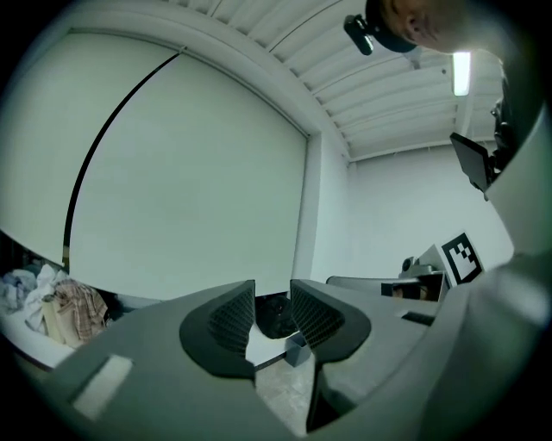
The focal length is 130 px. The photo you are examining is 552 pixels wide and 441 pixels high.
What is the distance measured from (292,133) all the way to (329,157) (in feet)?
1.95

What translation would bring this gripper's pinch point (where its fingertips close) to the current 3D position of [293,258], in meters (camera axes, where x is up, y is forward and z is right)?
(-0.368, 1.186, 0.194)

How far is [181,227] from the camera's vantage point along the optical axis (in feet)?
2.20

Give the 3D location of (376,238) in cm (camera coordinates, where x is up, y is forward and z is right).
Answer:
(-29.6, 160.8, 149.9)

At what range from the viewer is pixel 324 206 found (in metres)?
1.37

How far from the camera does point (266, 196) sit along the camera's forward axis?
1.10 metres

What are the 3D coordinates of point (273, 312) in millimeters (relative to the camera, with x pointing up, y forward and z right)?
(-750, 900, -2)

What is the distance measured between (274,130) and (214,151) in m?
0.72

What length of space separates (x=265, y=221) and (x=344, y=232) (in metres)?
1.28

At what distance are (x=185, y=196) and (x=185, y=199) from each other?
0.055 ft

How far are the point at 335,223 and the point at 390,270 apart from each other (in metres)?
1.05

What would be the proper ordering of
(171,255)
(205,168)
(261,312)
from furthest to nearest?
(261,312) → (205,168) → (171,255)

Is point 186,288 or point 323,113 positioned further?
point 323,113

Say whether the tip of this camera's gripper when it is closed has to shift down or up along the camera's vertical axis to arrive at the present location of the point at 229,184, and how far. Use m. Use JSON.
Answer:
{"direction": "up", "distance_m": 0.290}

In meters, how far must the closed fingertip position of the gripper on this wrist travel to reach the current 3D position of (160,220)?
0.81

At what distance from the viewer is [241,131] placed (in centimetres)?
94.2

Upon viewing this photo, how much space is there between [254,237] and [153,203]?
2.319 feet

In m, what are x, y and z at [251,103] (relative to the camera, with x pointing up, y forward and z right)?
(1.106, 1.008, -0.218)

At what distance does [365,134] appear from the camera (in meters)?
1.65

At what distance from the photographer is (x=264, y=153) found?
1.10 metres

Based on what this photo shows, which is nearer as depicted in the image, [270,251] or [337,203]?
[270,251]

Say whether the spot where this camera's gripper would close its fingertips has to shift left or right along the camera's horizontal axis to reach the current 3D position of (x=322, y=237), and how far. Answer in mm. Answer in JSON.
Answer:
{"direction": "right", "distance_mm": 493}

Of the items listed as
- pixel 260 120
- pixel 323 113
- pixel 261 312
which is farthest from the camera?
pixel 323 113

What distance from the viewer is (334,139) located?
1.67m

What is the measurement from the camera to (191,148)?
70.5 cm

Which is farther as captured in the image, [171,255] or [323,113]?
[323,113]

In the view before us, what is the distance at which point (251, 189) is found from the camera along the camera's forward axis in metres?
1.00
